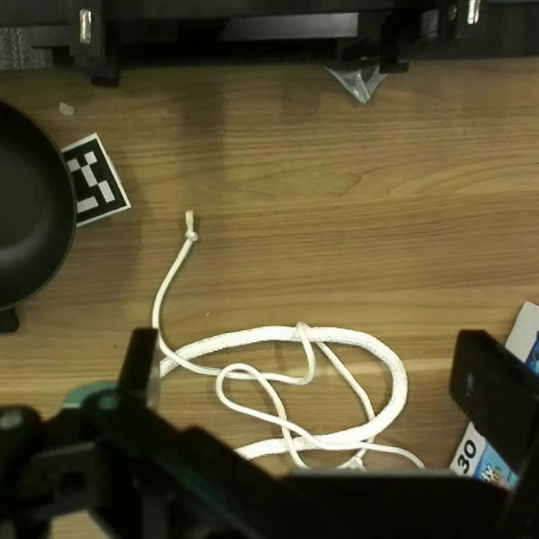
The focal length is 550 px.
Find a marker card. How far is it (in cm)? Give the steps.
Pixel: (97, 180)
Edge pixels: (75, 142), (105, 217)
Span in the image = √((105 − 75)² + (217 − 142)²) = 81 px
Actual span ≈ 6.6 cm
Depth = focal length × actual span ÷ span in the image = 550 × 6.6 ÷ 81 = 44.8 cm
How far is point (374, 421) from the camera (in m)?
0.557
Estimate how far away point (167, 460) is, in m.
0.090
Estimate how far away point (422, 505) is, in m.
0.089
